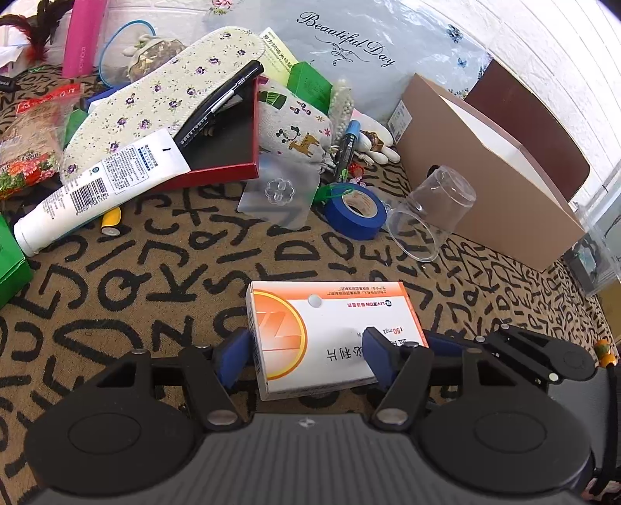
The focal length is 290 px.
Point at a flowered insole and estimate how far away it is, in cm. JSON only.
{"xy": [160, 100], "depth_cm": 18.2}
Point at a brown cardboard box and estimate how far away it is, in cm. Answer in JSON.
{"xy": [520, 216], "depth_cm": 28.7}
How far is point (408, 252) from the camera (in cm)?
25.8
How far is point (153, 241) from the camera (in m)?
0.178
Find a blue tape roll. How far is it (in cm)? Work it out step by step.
Location: (356, 214)
Opposite edges: (330, 199), (382, 225)
Size in the image = sqrt((382 - 330)^2 + (225 - 199)^2) = 58 px
Actual size ≈ 5.2 cm
Depth = focal length * actual size / size in the image = 290 * 5.2 / 58 = 26.0 cm
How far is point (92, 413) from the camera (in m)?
0.050
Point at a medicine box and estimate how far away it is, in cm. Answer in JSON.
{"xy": [307, 328], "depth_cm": 14.6}
